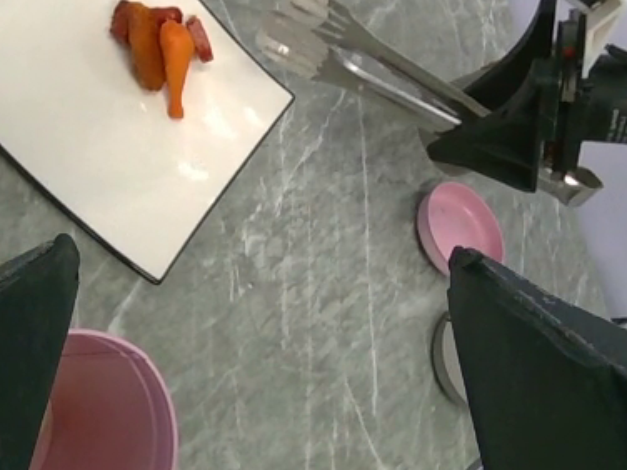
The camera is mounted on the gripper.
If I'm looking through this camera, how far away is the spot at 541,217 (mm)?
873 millimetres
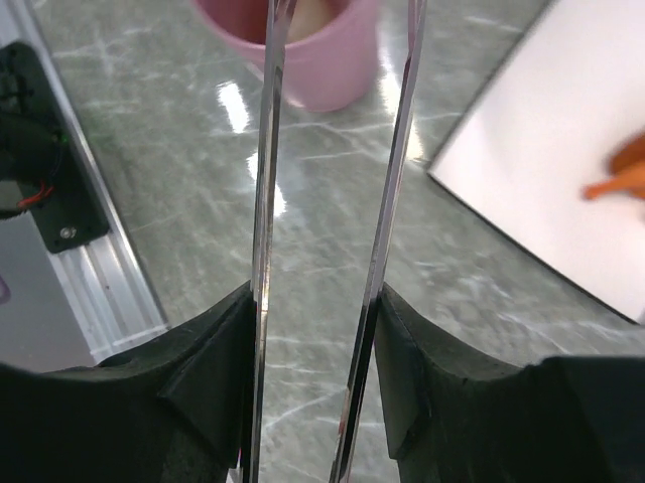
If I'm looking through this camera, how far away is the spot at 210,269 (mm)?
387 millimetres
